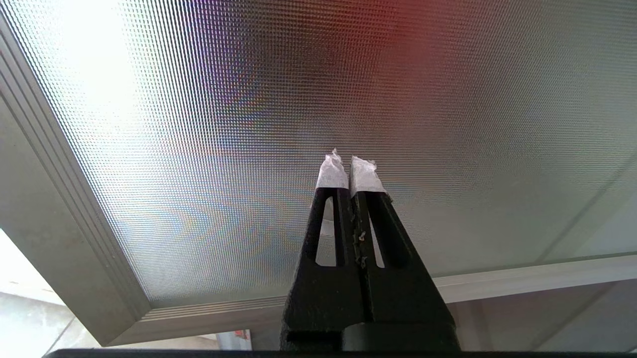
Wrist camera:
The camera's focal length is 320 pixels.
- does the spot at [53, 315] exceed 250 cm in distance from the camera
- Nope.
